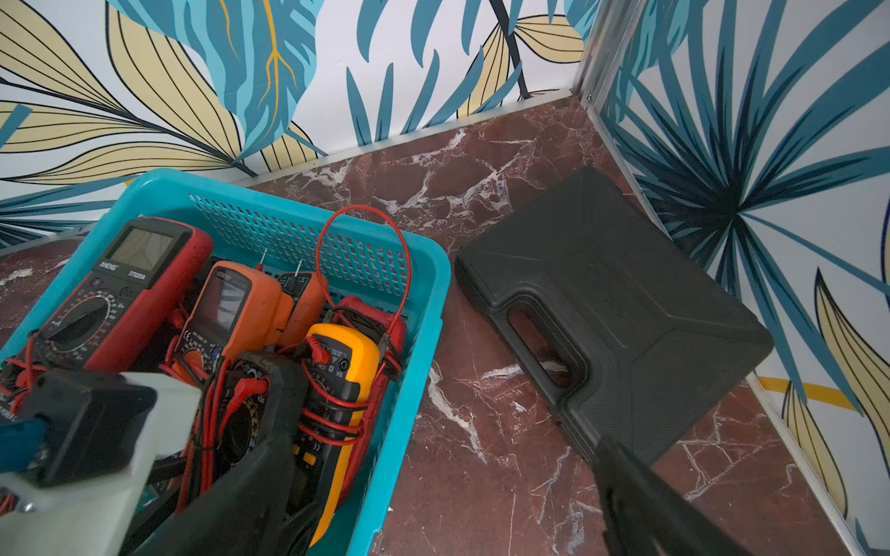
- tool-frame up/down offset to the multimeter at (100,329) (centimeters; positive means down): +6.5
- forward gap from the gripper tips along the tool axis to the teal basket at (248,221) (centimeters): 26.7
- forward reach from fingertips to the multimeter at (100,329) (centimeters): 14.6
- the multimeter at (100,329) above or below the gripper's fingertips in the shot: above
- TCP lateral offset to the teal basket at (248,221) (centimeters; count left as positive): +21.0
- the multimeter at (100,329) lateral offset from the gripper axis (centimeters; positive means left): +27.9
